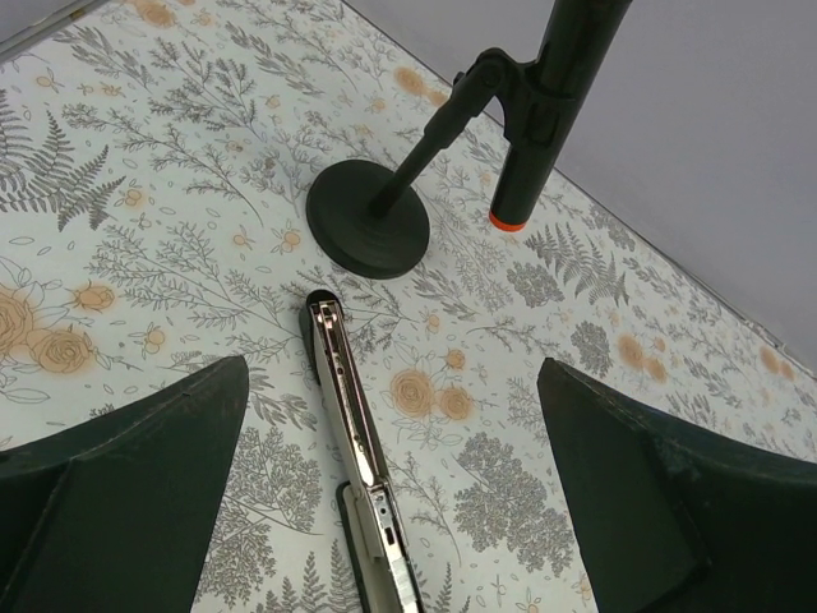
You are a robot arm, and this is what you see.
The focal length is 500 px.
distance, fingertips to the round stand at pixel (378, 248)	28.2 centimetres.
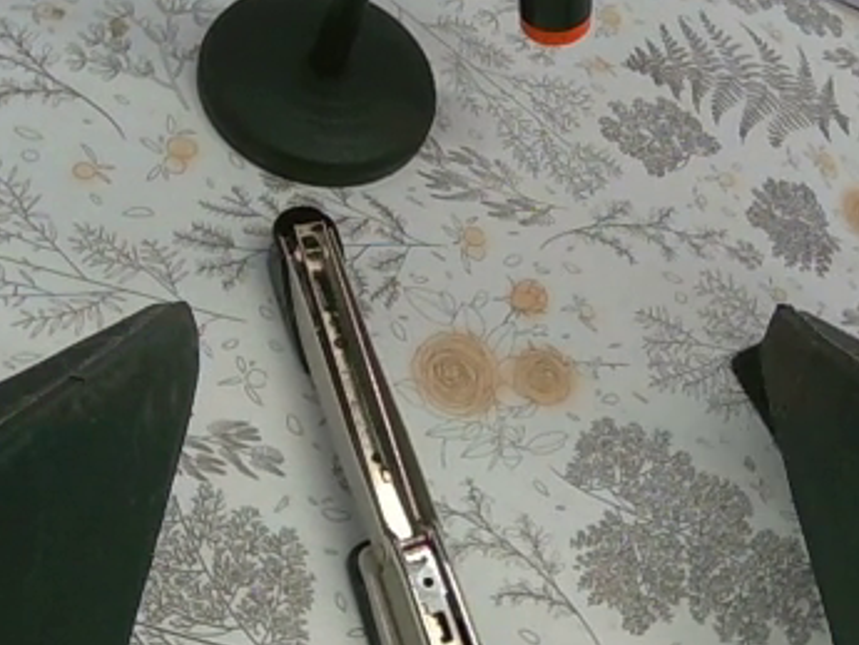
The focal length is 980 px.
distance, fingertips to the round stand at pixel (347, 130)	31.4 centimetres.
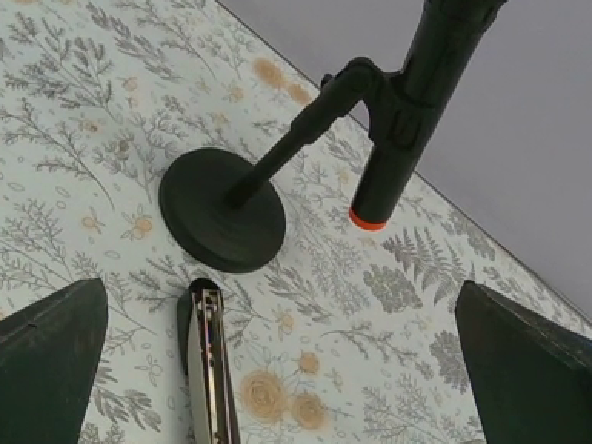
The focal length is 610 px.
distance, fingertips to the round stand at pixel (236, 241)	33.7 centimetres.
